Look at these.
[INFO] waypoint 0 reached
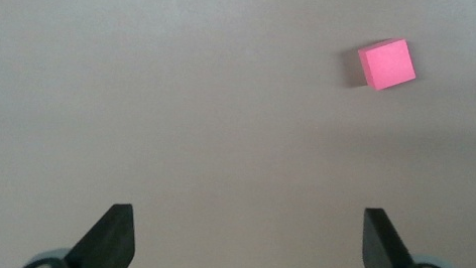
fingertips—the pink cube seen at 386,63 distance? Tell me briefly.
Looks like 17.5 in.

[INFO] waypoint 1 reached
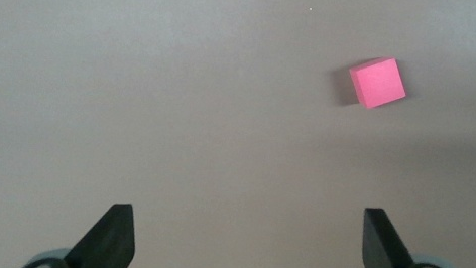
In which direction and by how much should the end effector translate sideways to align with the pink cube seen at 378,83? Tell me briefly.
6.5 in to the right, roughly.

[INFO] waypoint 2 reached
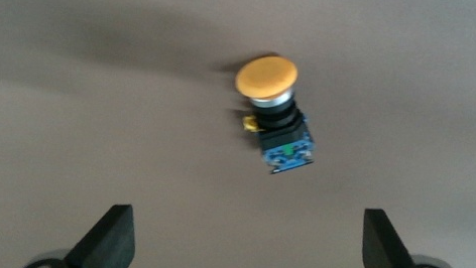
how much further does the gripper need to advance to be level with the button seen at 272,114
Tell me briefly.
Roughly 3.7 in.

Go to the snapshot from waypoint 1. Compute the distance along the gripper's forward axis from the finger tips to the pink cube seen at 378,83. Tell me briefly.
Something like 16.3 in.

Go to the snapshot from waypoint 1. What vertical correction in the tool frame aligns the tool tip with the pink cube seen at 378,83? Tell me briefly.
1.0 in up relative to the gripper axis.

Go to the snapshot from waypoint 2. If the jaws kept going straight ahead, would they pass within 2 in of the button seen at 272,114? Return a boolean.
true

